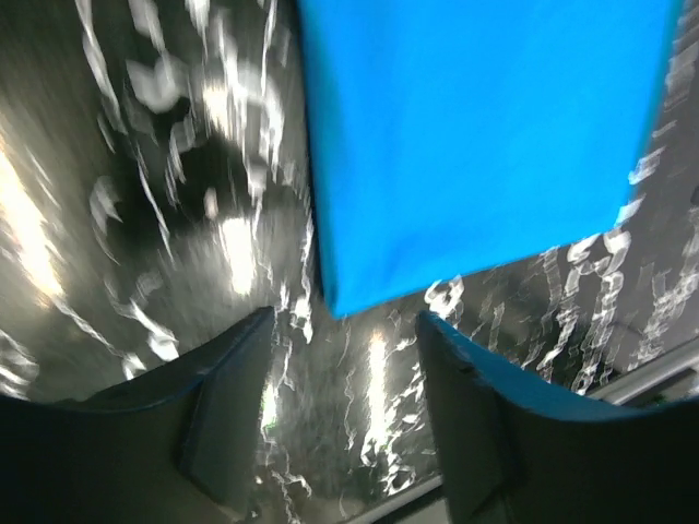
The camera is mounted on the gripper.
Is the blue shirt seen at column 481, row 131 nearer the camera than pixel column 8, row 139 is?
Answer: No.
Is pixel column 466, row 455 nearer the camera than pixel column 545, row 467 is?
Answer: No.
Is pixel column 656, row 386 nearer the camera than pixel column 122, row 200 is?
Answer: No.
